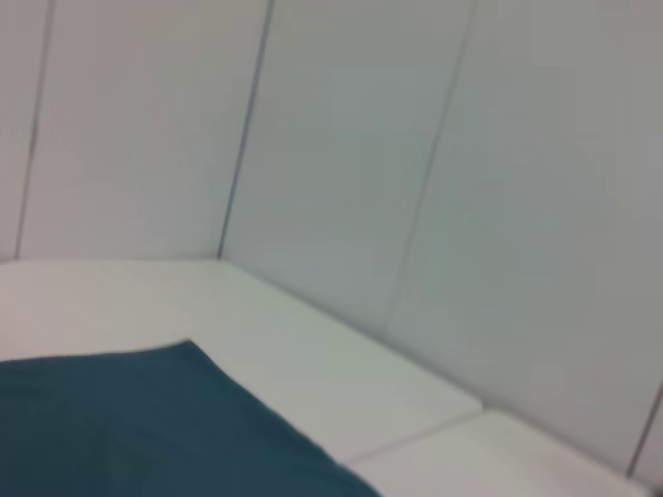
From the lens, point (641, 476) is about 73.0 centimeters away.
From the lens, point (573, 431) is about 78.4 centimeters away.
From the lens, point (367, 227) is about 98.6 centimeters away.
